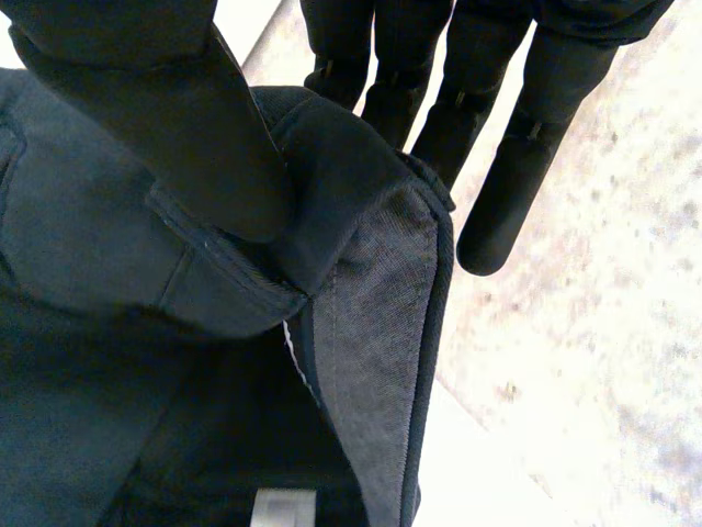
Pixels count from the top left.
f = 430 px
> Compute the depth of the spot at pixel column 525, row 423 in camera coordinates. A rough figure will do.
Roughly 62cm
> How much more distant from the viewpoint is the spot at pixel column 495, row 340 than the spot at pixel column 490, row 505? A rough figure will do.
Roughly 15cm
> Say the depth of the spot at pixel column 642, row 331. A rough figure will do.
Roughly 55cm
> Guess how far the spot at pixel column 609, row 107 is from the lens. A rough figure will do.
Roughly 57cm
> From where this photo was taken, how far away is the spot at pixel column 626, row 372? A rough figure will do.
Roughly 56cm
